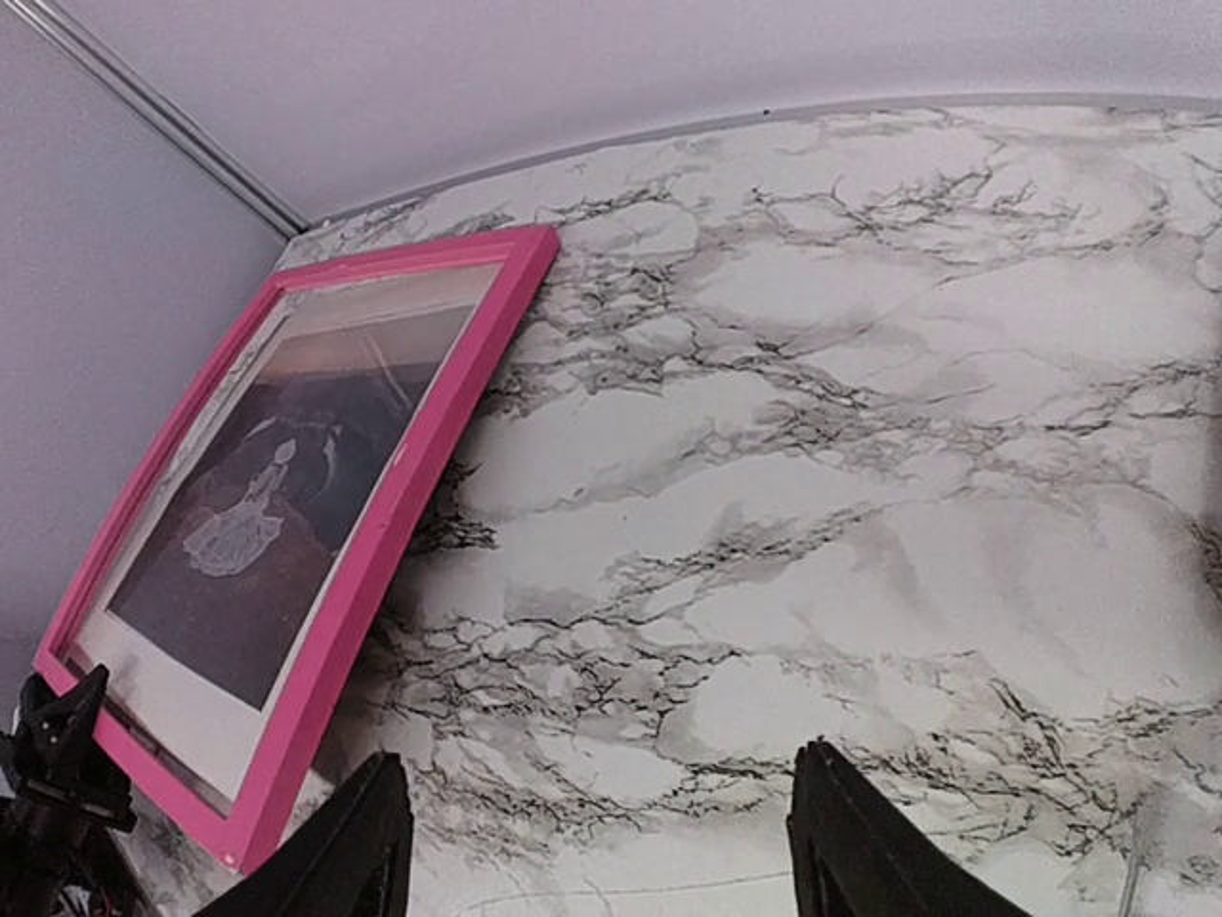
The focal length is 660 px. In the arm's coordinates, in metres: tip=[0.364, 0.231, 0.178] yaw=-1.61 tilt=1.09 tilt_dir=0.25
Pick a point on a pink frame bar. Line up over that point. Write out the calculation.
Pink frame bar: at (243, 839)
Where the gripper would land: (812, 793)
Gap right in the picture ≈ -0.233 m
Gap up in the picture ≈ -0.028 m
Picture right, in the arm's axes = (cos(yaw), sin(yaw)) = (cos(-1.61), sin(-1.61)) = (-0.039, -0.999)
Picture up, in the arm's axes = (-sin(yaw), cos(yaw)) = (0.999, -0.039)
Move = gap right · picture right + gap up · picture up = -0.233 · (-0.039, -0.999) + (-0.028) · (0.999, -0.039) = (-0.019, 0.234) m
Goal = tip + move = (0.364, 0.231) + (-0.019, 0.234) = (0.345, 0.465) m
Length of the move = √((-0.019)² + 0.234²) = 0.235 m
Lined up to begin with (within 0.02 m)? 0.235 ≥ 0.02, so no
